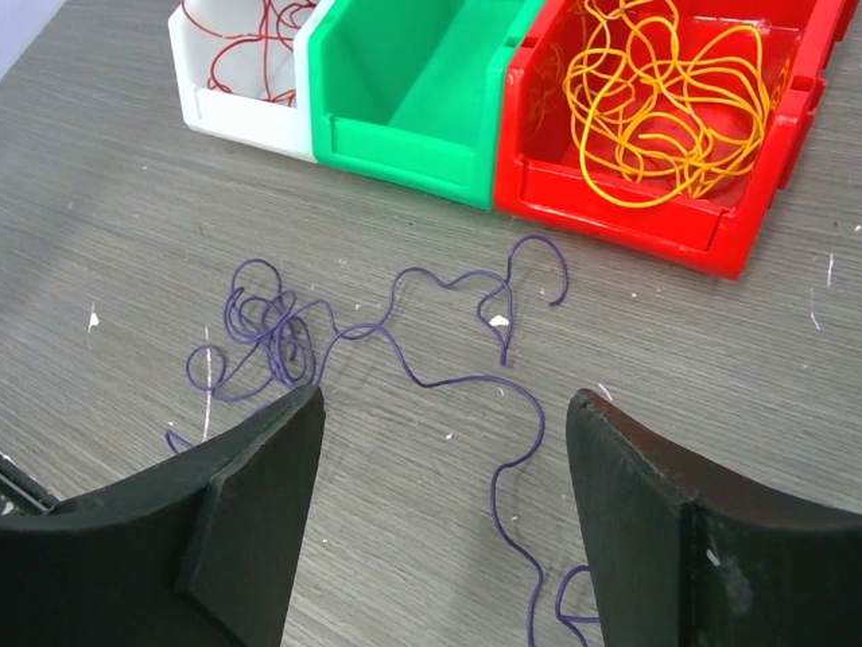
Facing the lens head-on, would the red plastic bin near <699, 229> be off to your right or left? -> left
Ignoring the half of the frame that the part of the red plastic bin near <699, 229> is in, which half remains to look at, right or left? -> left
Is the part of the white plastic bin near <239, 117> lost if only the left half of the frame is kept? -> no
